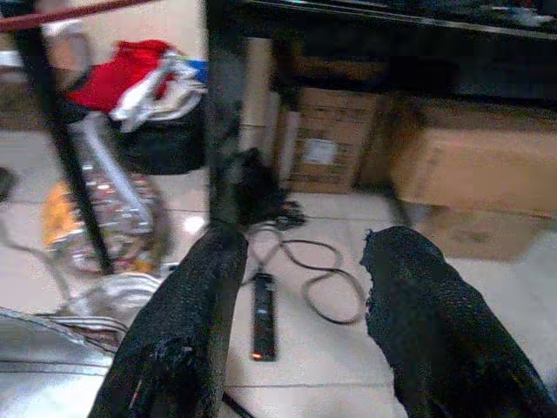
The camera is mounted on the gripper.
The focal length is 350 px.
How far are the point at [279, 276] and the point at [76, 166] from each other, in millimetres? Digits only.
686
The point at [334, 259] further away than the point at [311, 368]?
Yes.
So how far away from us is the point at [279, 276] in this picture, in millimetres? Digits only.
1020
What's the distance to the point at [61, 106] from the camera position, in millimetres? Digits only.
381
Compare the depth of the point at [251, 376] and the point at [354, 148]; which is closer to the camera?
point at [251, 376]
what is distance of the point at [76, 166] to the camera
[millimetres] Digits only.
439
